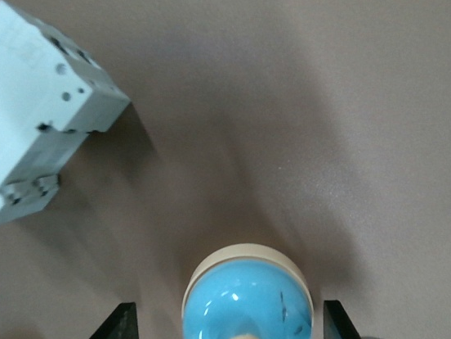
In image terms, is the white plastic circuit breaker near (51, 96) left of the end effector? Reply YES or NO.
YES.
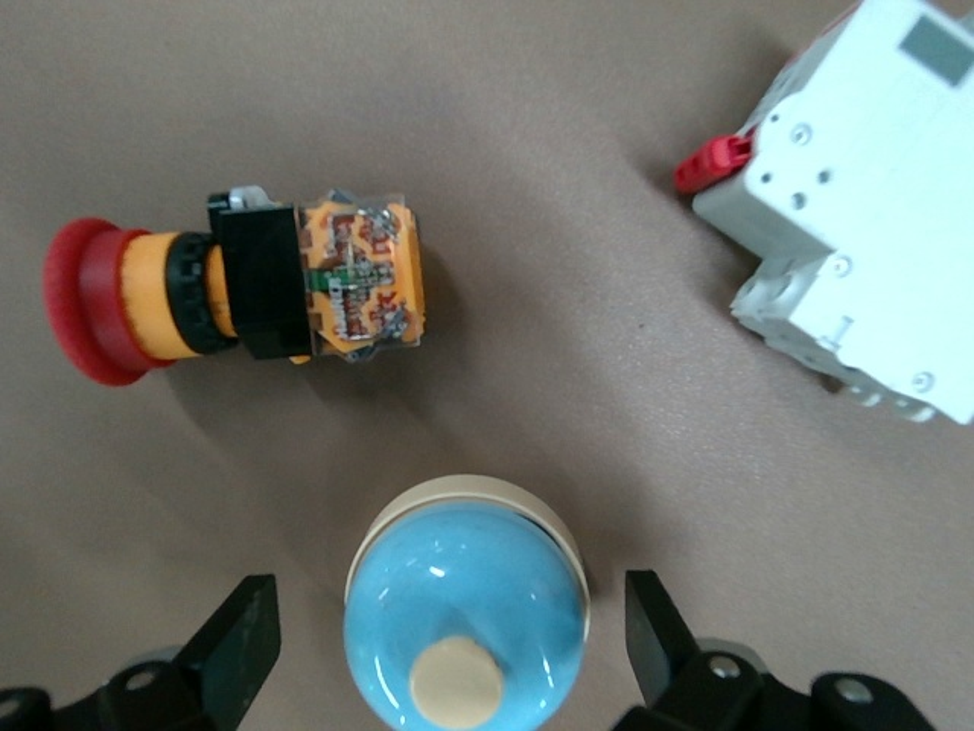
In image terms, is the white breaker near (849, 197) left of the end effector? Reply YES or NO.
NO.
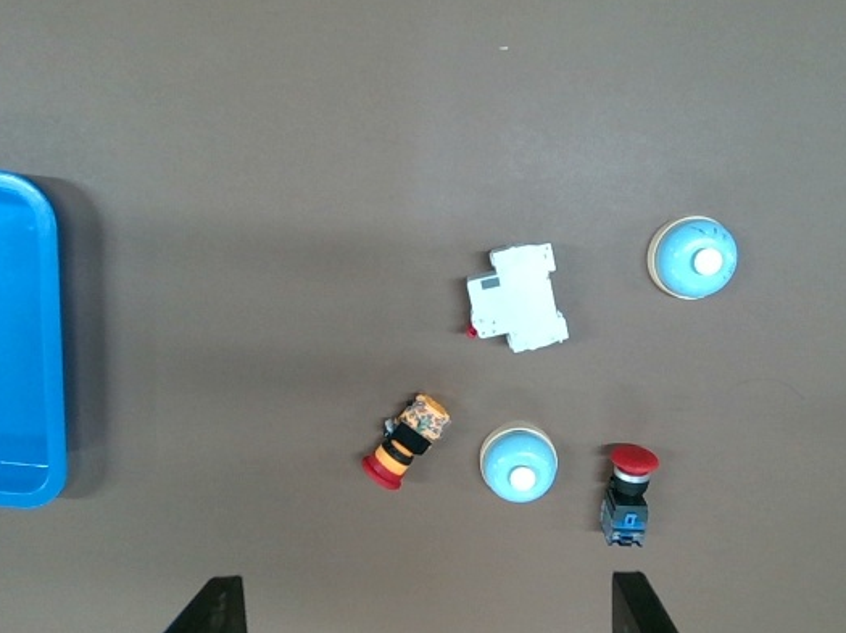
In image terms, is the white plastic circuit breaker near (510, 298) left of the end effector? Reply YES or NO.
NO.
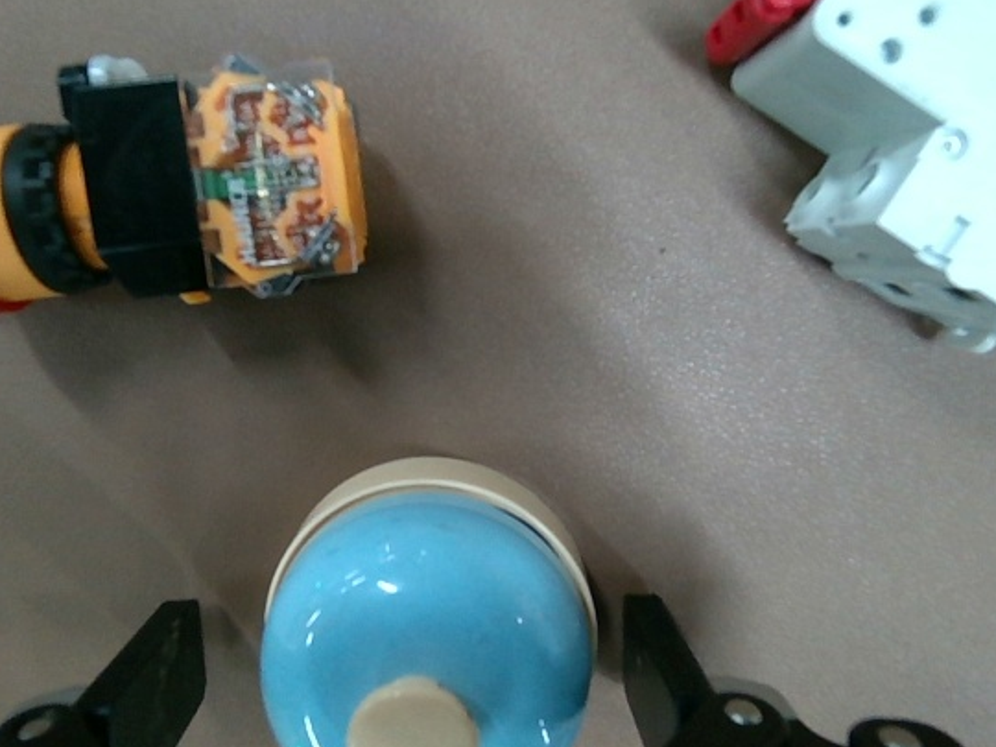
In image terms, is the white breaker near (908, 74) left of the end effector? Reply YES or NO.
NO.
